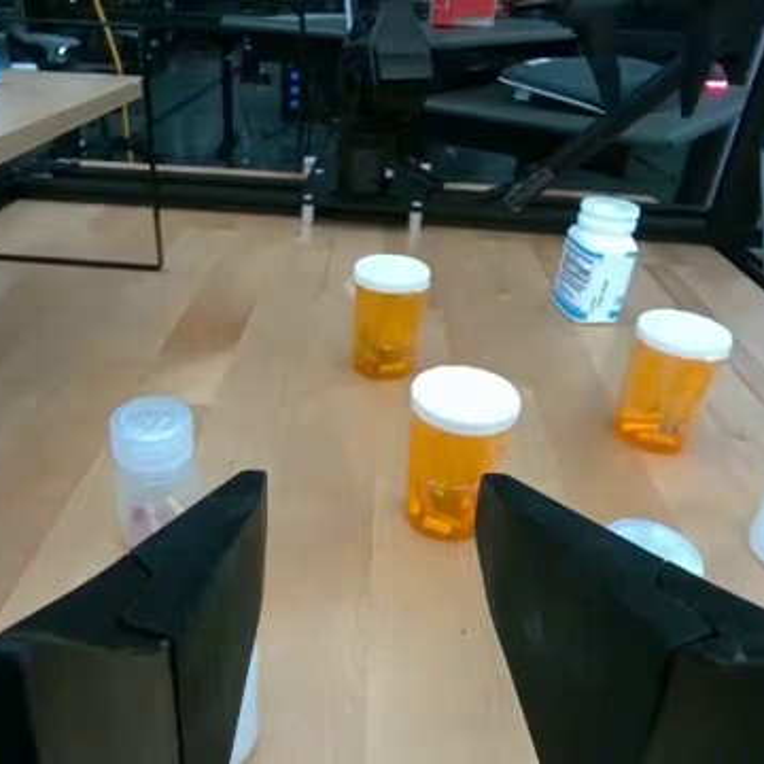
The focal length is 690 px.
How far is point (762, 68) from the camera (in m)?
0.615
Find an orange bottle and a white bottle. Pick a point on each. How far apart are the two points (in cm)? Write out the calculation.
Orange bottle: at (682, 340), depth ≈ 34.4 cm
White bottle: at (597, 251), depth ≈ 48.7 cm
Gap in the image plane ≈ 7.5 cm
Depth gap = 48.7 − 34.4 = 14.3 cm
Distance = √(gap in the image plane² + depth gap²) = √(7.5² + 14.3²) = 16.1 cm
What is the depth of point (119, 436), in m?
0.267
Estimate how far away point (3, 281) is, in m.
0.536
